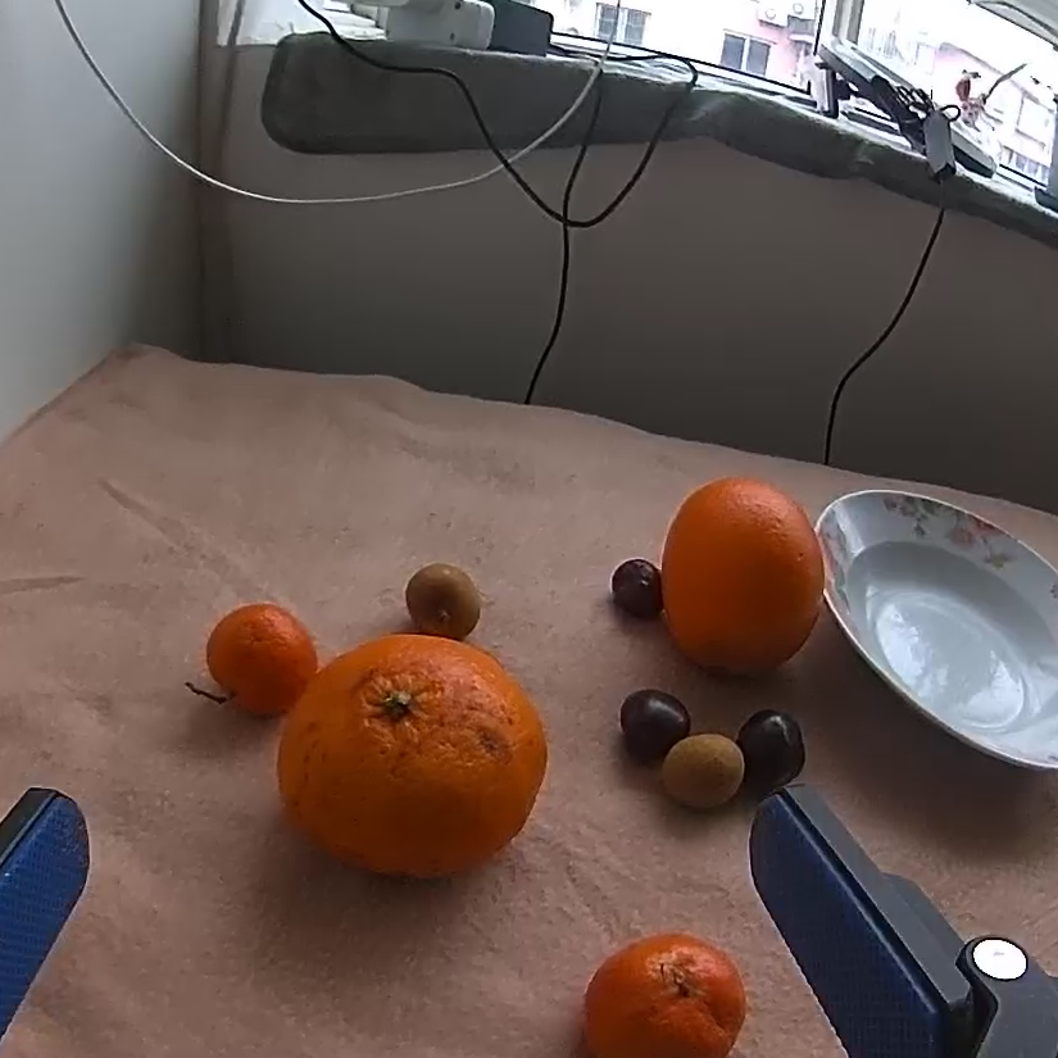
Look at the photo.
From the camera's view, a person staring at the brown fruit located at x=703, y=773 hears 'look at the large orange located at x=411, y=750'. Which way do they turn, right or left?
Left.
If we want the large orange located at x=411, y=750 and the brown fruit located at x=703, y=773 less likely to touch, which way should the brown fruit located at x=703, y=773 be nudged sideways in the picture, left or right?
Right.
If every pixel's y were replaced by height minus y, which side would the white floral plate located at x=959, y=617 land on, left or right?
Right.
